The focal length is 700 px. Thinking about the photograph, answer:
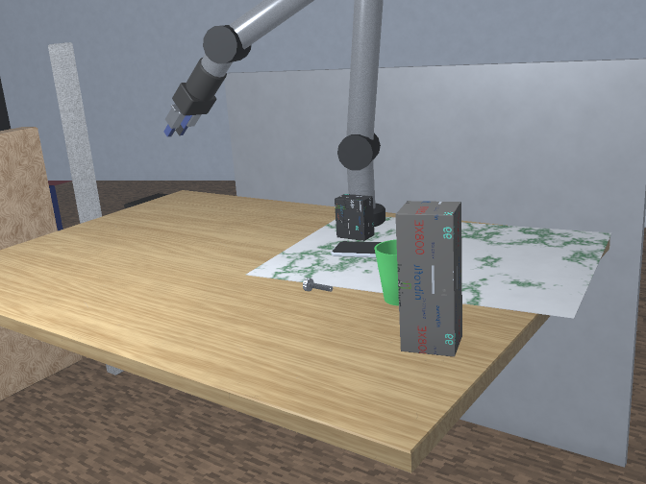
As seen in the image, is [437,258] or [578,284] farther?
[578,284]

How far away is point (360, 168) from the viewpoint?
1.54 m

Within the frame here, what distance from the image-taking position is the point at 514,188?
5.801 ft

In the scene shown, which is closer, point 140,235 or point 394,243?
point 394,243

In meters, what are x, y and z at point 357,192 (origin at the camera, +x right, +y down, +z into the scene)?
(0.077, -0.112, 1.579)

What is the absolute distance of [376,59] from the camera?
1491 millimetres

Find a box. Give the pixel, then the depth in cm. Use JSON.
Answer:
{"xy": [354, 217], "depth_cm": 149.2}

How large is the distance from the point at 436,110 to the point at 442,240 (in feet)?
3.17

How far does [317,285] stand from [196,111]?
0.61m

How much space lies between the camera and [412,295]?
0.97 metres

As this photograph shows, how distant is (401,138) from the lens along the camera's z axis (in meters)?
1.91

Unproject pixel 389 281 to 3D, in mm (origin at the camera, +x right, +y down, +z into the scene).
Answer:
(109, 65, 1143)

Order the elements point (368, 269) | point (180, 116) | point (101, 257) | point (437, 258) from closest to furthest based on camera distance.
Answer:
point (437, 258) < point (368, 269) < point (101, 257) < point (180, 116)

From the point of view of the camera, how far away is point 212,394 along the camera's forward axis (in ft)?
3.10

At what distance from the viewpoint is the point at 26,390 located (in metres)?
2.39

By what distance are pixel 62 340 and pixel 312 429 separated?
1.676 ft

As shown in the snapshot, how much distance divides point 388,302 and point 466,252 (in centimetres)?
29.2

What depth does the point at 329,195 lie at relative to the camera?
6.896 ft
